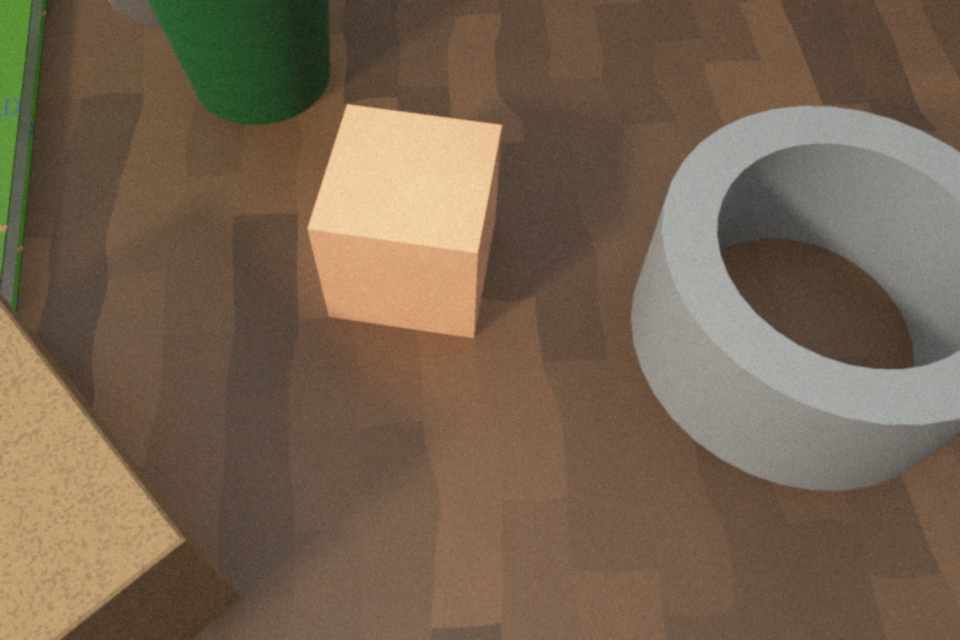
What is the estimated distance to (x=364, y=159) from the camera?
0.248 metres

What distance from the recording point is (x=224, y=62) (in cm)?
28.6

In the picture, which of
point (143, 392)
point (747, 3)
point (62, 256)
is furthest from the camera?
point (747, 3)

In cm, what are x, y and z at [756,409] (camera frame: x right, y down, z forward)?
(7.3, 2.4, 22.4)

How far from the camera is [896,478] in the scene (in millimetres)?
252

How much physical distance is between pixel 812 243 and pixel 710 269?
0.277 ft

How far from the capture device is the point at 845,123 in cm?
25.9

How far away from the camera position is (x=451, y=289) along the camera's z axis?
0.820 feet

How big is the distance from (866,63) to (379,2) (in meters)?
0.199

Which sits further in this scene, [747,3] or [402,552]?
[747,3]

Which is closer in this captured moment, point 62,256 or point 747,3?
point 62,256

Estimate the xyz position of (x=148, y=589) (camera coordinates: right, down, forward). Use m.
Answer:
(-0.072, 0.059, 0.185)

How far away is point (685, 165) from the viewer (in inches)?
9.80

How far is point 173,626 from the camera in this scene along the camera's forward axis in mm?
209

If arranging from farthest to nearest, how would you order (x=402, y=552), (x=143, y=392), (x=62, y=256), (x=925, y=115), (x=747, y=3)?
(x=747, y=3) > (x=925, y=115) > (x=62, y=256) > (x=143, y=392) > (x=402, y=552)

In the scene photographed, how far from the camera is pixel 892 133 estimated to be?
25.8 cm

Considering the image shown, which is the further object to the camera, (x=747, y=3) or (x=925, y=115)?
(x=747, y=3)

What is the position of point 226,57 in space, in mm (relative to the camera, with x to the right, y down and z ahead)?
(-84, -87, 283)

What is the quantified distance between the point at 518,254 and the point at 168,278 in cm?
11.6

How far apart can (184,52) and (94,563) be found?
7.11 inches

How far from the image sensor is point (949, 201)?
248 mm

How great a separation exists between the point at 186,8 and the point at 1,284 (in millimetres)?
104

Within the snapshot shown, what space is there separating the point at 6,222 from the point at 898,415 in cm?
27.0
